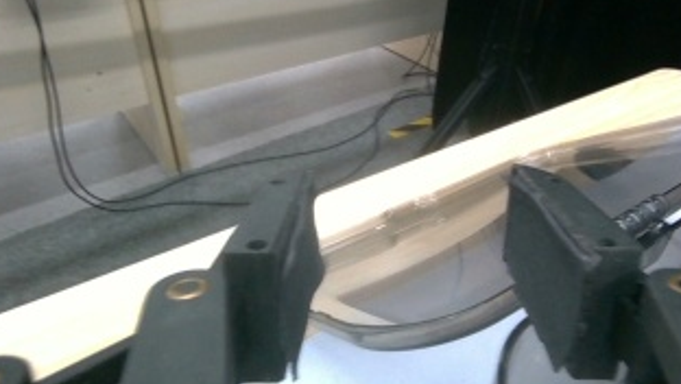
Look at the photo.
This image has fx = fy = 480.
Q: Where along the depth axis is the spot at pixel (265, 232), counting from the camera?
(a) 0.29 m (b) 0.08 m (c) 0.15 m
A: b
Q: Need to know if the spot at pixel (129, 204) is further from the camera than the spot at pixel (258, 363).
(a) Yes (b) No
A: a
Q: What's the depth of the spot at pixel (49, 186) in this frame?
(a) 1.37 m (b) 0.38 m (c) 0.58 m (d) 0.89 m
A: a
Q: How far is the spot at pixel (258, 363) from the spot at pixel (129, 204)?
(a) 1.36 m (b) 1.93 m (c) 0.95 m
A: a
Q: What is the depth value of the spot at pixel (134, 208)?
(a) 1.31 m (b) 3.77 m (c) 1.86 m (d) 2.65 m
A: a
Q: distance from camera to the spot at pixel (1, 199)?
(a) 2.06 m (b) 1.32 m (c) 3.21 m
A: b
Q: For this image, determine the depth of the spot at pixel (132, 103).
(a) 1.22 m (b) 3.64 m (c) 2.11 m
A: a
